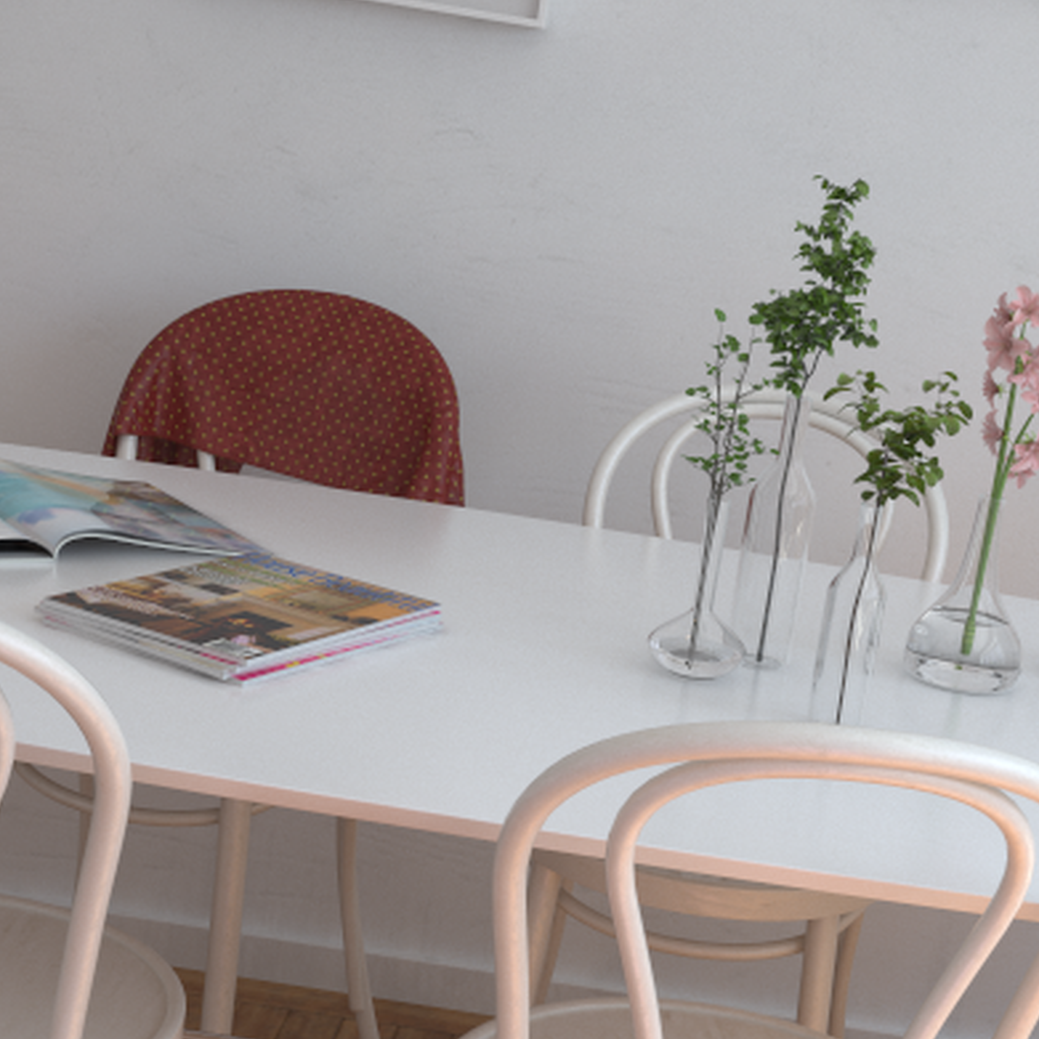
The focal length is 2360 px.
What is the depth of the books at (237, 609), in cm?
189.6
